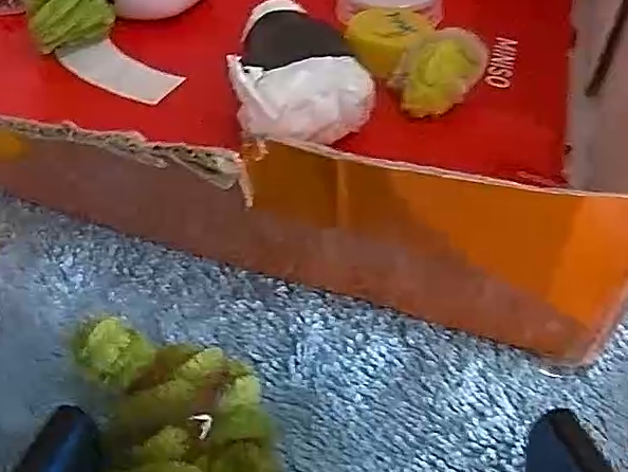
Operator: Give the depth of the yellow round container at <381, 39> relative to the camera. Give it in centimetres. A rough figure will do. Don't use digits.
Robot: Twenty centimetres.
